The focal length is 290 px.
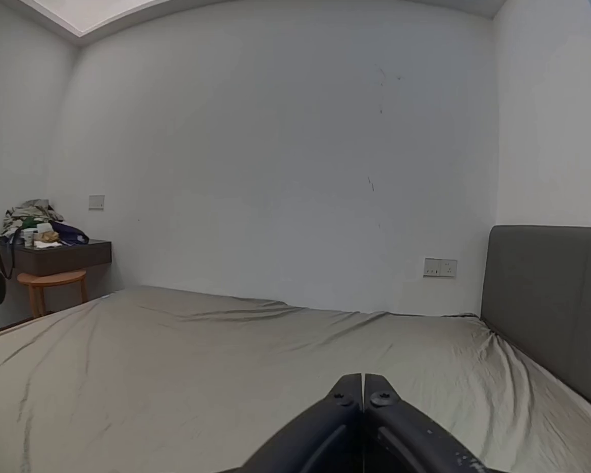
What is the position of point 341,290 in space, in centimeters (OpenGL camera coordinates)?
(22.9, -27.5, -143.1)

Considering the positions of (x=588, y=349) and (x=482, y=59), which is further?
(x=482, y=59)

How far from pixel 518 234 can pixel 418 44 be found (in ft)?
3.88

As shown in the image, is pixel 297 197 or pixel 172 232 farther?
pixel 172 232

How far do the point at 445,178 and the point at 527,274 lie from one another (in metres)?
0.66

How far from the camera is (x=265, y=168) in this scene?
4.896ft

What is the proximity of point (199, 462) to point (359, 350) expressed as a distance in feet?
2.23

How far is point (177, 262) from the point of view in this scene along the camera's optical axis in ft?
5.31

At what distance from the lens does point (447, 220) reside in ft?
4.28

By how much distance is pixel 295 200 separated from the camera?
146.5 cm

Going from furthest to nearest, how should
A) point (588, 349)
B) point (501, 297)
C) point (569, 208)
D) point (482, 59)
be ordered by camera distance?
point (482, 59)
point (501, 297)
point (569, 208)
point (588, 349)

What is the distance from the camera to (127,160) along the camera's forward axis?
1.68 meters

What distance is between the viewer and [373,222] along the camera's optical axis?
138.6cm

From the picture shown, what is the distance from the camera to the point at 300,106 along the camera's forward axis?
1447 mm

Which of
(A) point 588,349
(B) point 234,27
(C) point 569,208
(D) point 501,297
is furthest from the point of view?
(B) point 234,27

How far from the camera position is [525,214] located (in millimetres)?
961

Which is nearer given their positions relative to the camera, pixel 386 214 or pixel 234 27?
pixel 386 214

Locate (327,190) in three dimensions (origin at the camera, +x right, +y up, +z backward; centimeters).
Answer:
(15.7, 22.8, -143.0)

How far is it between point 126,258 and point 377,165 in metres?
1.61

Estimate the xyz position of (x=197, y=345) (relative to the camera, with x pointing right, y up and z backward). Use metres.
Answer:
(-0.361, -0.370, -0.955)

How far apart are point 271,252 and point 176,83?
122.9cm

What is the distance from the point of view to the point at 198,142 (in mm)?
1570

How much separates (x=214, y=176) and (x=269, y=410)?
4.103 ft
